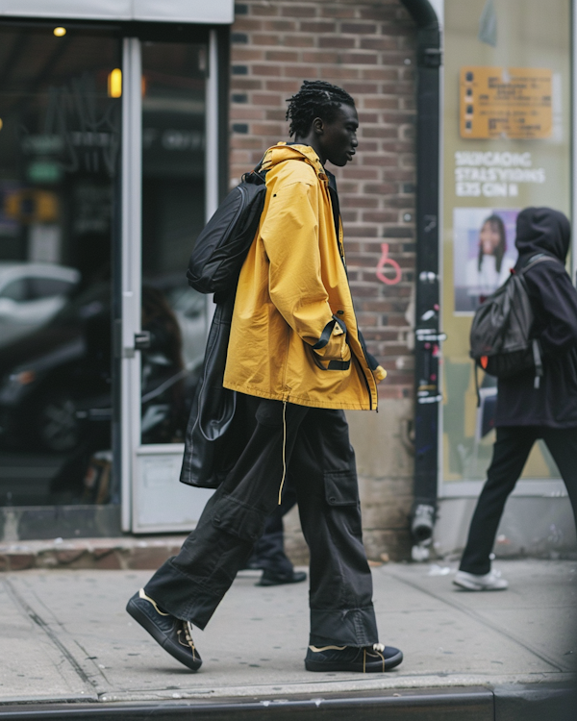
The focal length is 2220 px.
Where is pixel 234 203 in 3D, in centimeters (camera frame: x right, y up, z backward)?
(-20, 58, -821)

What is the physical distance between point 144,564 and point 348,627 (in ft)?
13.0

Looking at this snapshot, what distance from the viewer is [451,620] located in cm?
1037

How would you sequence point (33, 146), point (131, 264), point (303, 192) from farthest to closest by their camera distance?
point (33, 146) > point (131, 264) > point (303, 192)

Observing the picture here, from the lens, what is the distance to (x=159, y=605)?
830 cm

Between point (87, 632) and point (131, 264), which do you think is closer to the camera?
point (87, 632)

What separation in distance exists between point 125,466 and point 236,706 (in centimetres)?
510

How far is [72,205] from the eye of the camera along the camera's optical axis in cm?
2072

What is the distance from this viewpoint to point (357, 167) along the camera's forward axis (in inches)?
502

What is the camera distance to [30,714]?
7.32m

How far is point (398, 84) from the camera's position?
12.8 m

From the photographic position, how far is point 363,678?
8352mm

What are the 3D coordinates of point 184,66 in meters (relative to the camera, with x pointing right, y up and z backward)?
(-0.59, 1.67, -12.66)

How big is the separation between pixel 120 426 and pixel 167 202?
4.65 feet

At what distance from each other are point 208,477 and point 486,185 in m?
5.16

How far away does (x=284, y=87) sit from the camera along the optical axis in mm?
12547

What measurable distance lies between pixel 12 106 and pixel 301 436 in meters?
5.89

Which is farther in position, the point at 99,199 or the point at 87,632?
the point at 99,199

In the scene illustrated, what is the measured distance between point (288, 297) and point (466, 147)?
539cm

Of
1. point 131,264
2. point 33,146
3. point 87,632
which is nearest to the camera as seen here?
point 87,632

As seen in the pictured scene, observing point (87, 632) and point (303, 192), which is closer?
point (303, 192)

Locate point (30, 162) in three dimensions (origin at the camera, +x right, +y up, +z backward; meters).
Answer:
(-2.05, 1.57, -17.64)

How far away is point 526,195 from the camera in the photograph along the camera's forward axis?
13.3 meters
